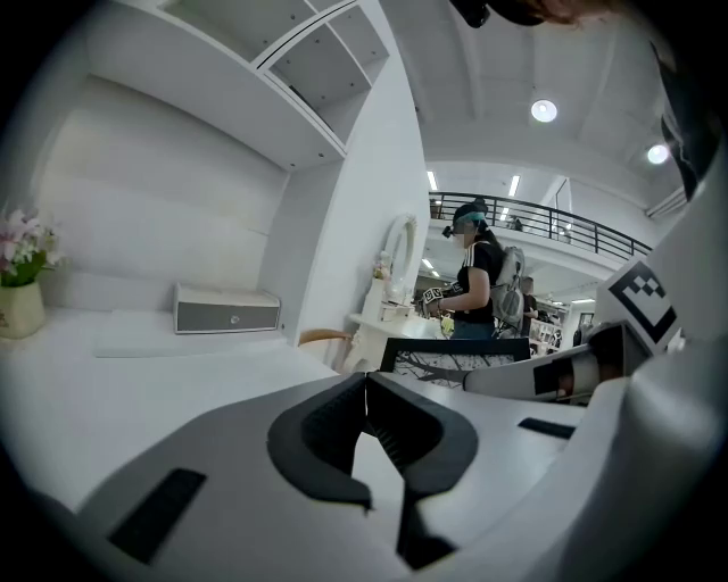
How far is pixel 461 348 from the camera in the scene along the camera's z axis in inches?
5.97

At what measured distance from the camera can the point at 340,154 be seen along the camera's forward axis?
1.177 feet

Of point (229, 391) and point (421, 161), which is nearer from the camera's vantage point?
point (229, 391)

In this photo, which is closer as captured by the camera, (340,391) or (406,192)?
(340,391)

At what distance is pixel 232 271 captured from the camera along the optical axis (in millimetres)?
435

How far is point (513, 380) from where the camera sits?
0.091 meters

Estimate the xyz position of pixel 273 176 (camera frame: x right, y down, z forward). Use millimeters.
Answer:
(-286, -366, 451)

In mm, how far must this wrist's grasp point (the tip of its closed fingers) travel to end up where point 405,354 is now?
82

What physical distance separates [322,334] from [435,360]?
27.24 inches

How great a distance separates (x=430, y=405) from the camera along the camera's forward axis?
0.203 feet

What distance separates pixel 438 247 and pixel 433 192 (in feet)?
4.789

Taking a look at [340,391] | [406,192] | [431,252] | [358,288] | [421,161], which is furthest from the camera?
[431,252]

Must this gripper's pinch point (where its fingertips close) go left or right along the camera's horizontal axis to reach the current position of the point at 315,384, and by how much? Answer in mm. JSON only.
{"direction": "left", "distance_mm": 35}

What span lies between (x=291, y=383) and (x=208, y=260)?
39.4cm

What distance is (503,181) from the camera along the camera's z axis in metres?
3.277

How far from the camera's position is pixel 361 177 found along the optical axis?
0.794 m

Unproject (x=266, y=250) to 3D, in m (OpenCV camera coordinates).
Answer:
(-0.310, -0.132, 0.502)

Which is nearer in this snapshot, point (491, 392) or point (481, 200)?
point (491, 392)

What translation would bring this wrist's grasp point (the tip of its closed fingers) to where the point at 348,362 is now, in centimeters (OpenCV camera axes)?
(-9.4, 35.5, 83.9)

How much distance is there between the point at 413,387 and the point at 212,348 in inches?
14.21

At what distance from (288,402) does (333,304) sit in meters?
0.804

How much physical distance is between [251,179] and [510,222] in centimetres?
455.5

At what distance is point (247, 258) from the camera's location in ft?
1.526

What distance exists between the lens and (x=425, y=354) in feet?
0.555

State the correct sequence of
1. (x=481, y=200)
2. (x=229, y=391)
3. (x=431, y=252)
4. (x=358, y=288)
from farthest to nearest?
(x=431, y=252), (x=481, y=200), (x=358, y=288), (x=229, y=391)

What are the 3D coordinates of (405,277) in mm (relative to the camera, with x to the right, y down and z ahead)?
(381, -124, 1529)

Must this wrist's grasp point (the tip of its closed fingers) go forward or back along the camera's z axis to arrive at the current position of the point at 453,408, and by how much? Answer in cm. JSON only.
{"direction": "back", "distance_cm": 5.3}
